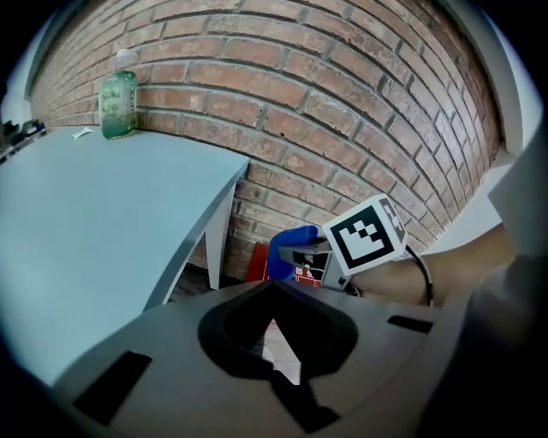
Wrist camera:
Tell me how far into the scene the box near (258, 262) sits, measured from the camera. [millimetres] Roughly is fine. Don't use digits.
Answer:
three hundred forty-one millimetres
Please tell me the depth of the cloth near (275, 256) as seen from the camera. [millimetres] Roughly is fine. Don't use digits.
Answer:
two hundred fifty-two millimetres
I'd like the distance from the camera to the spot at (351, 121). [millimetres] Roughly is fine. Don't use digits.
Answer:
two hundred one millimetres
